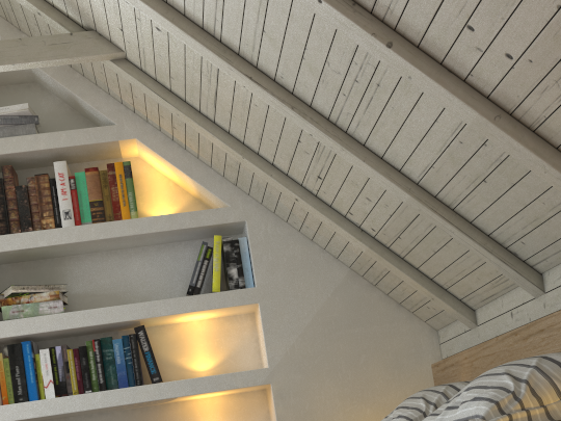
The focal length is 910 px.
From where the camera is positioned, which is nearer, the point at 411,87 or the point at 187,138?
the point at 411,87

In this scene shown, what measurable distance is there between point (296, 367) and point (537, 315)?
1.16 meters

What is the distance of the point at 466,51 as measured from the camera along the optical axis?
1.96 metres

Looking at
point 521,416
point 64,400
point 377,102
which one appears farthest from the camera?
point 64,400

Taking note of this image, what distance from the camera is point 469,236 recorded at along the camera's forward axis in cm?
260

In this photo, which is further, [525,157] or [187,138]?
[187,138]

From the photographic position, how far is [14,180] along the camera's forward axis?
3.66 metres

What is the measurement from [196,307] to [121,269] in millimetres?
415

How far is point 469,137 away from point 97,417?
2058mm

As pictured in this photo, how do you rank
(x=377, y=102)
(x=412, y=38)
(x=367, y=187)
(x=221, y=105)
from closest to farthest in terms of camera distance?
(x=412, y=38) < (x=377, y=102) < (x=367, y=187) < (x=221, y=105)

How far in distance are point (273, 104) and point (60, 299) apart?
1352 millimetres

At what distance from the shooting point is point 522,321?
2755 mm

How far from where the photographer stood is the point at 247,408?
144 inches

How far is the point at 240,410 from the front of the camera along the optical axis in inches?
144

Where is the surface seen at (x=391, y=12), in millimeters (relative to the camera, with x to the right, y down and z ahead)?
(229, -401, 2024)

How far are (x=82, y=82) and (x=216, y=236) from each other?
2.63ft

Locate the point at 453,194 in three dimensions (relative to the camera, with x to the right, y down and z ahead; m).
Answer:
(0.47, -0.04, 2.53)

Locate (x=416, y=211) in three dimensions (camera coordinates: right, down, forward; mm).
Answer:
(388, 7, 2673)

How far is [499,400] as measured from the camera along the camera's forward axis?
1.82m

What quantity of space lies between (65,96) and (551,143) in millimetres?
2338

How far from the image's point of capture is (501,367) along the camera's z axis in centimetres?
205

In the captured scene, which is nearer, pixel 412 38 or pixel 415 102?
pixel 412 38

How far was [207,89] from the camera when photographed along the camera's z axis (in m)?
3.04
